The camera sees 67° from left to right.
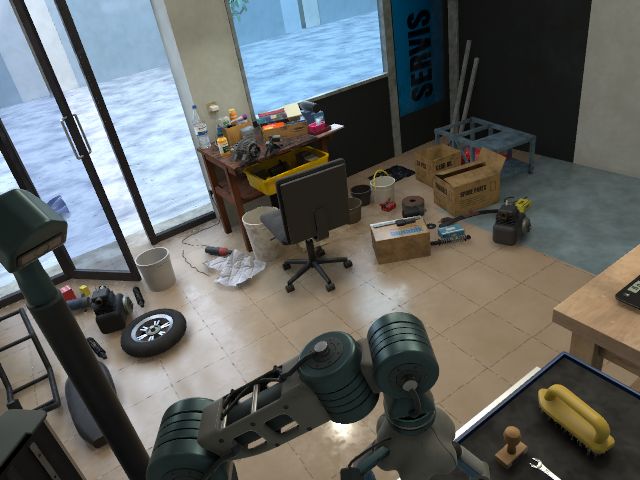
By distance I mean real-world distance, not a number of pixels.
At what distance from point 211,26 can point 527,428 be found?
10.899ft

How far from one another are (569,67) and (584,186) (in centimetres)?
95.6

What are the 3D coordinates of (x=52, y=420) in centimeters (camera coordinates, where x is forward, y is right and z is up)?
(252.6, -140.1, -94.5)

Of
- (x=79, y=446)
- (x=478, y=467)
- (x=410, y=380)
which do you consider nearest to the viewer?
(x=410, y=380)

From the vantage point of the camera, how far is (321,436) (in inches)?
85.89

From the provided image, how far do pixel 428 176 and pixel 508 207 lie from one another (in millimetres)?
1075

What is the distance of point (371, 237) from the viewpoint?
3.60 m

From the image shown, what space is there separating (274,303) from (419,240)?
103.9 centimetres

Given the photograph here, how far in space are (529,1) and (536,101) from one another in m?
0.80

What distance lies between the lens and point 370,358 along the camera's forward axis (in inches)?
20.32

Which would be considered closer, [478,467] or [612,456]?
[478,467]

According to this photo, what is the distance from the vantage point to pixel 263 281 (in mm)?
3323

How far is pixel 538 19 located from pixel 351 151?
1854mm

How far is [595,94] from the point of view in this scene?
3734 mm

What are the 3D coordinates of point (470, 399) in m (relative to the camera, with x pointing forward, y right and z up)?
(2.225, 0.694, -0.736)

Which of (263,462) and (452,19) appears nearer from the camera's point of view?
(263,462)

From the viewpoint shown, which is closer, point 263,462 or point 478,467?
point 478,467

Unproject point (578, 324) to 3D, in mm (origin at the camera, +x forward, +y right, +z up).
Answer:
(1338, 717, -235)

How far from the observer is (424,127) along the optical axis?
495.6cm

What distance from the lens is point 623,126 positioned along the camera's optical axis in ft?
12.00

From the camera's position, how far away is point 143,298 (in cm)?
337.9

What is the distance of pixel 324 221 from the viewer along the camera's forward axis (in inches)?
110.69

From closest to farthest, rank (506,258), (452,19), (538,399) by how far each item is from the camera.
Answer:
(538,399) < (506,258) < (452,19)
